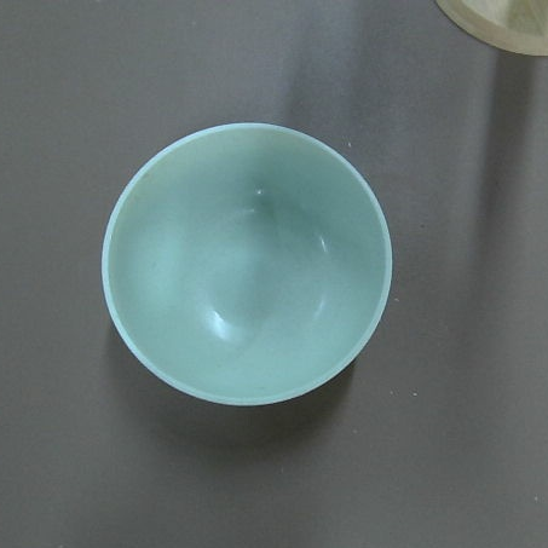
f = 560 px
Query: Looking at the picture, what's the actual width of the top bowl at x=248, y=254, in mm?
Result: 134 mm
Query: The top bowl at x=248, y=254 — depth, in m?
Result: 0.314 m
